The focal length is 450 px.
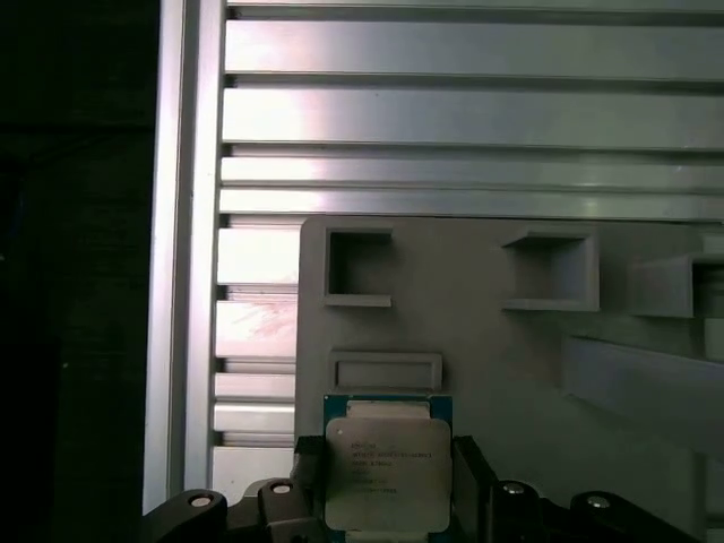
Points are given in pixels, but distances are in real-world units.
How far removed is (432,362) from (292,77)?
0.176 metres

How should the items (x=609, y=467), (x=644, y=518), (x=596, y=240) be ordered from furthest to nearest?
(x=609, y=467) → (x=596, y=240) → (x=644, y=518)

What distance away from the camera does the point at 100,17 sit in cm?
109.9

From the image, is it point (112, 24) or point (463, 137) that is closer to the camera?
point (463, 137)

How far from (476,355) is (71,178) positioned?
3.859 feet

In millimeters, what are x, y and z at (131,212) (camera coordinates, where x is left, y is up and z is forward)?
(551, 155, 1078)

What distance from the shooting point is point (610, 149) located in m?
0.249

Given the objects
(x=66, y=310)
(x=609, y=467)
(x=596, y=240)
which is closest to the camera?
(x=596, y=240)

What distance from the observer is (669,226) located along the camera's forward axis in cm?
24.2

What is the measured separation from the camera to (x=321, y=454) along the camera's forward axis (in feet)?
0.477

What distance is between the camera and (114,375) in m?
1.062

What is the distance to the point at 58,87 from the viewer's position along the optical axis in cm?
109.6

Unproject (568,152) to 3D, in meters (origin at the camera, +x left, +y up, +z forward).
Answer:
(-0.117, 0.069, 0.250)

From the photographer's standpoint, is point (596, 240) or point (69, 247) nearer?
point (596, 240)

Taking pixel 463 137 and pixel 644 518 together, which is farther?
pixel 463 137

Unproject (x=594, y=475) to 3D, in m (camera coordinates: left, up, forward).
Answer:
(-0.124, -0.106, 0.235)

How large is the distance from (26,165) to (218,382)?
108.8cm

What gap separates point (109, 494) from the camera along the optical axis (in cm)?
105.5

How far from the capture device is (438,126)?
0.821 ft

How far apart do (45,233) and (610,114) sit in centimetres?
122.9

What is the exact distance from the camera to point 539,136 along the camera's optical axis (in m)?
0.249

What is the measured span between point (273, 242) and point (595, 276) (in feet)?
0.532

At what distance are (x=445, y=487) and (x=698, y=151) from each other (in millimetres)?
236
